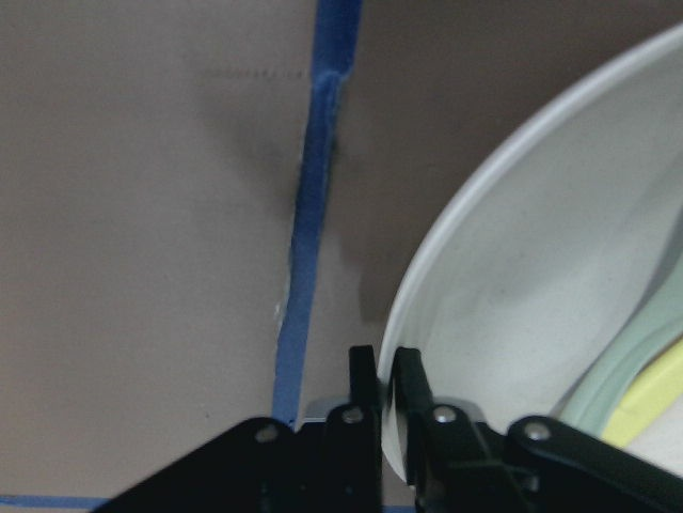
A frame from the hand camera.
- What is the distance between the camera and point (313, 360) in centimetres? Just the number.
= 17.9
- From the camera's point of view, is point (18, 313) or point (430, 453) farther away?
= point (18, 313)
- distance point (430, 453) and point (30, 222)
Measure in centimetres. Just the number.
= 12.3
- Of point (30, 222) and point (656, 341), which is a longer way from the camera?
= point (656, 341)
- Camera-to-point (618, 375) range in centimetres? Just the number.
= 17.7
